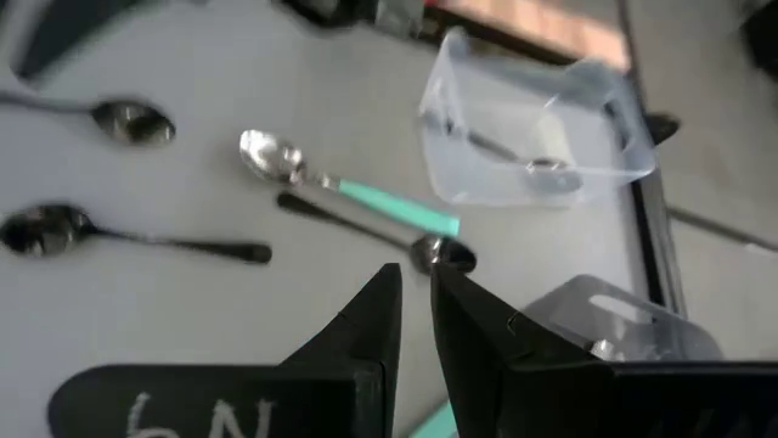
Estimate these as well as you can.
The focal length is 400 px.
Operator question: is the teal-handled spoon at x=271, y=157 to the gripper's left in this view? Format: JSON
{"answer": true}
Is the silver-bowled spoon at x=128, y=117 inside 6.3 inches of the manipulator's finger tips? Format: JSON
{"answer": false}
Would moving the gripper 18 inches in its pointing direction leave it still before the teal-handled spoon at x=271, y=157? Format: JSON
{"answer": false}
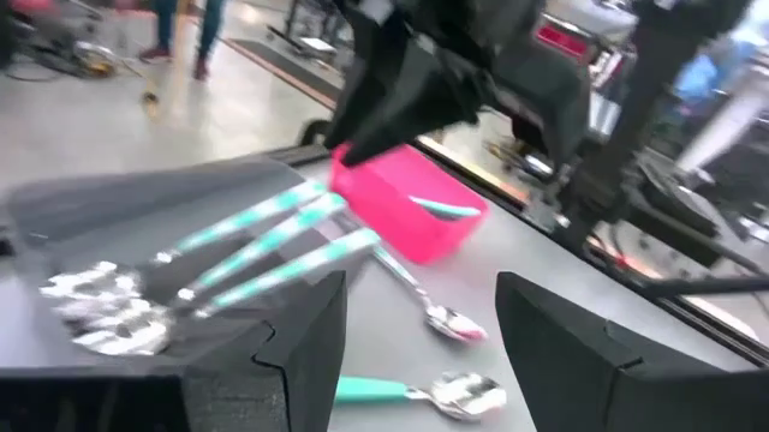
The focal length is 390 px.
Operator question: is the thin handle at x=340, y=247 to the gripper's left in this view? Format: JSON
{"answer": true}
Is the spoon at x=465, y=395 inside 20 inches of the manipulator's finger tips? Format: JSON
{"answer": true}
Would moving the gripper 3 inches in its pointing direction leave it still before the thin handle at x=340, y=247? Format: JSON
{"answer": true}
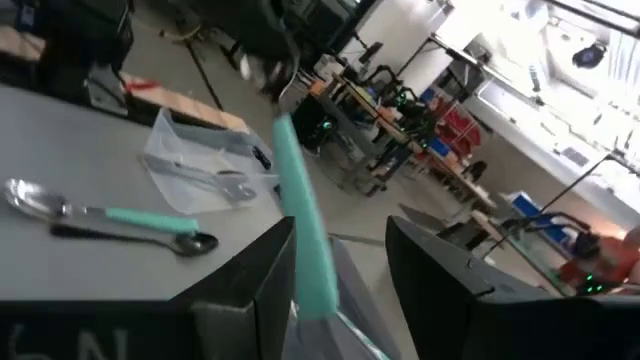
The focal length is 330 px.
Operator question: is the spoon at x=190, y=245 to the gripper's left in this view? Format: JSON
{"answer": true}
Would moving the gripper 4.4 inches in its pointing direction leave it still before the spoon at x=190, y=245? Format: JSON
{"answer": true}
